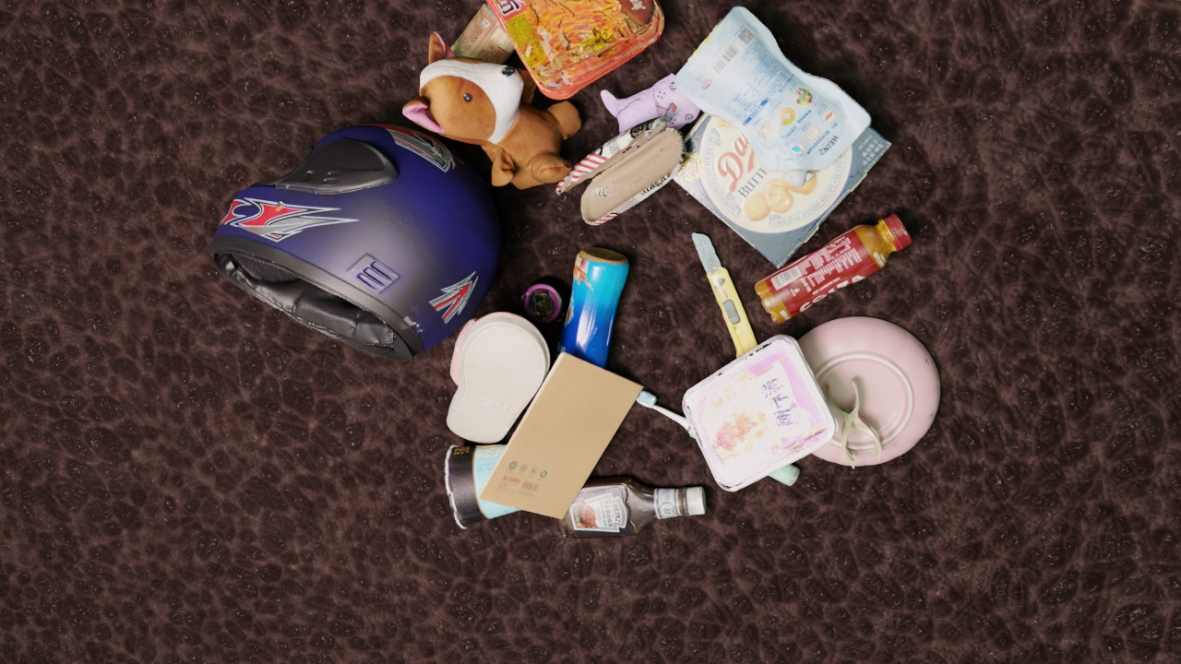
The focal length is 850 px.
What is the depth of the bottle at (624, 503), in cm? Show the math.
Endpoints: (560, 520), (705, 511)
True span ≈ 19.2 cm
Apparent span = √((705 - 560)² + (520 - 511)²) = 145 px
Depth = focal length · true span / apparent span = 850 · 19.2 / 145 = 112.6 cm
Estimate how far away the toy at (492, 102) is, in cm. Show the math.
Endpoints: (407, 102), (570, 170)
True span ≈ 19.6 cm
Apparent span = √((570 - 407)² + (170 - 102)²) = 177 px
Depth = focal length · true span / apparent span = 850 · 19.6 / 177 = 94.1 cm
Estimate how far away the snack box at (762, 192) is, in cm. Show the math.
Endpoints: (874, 129), (764, 257)
True span ≈ 19.0 cm
Apparent span = √((874 - 764)² + (257 - 129)²) = 169 px
Depth = focal length · true span / apparent span = 850 · 19.0 / 169 = 95.6 cm
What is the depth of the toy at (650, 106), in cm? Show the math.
Endpoints: (619, 129), (700, 110)
True span ≈ 9.5 cm
Apparent span = √((700 - 619)² + (129 - 110)²) = 83 px
Depth = focal length · true span / apparent span = 850 · 9.5 / 83 = 97.3 cm
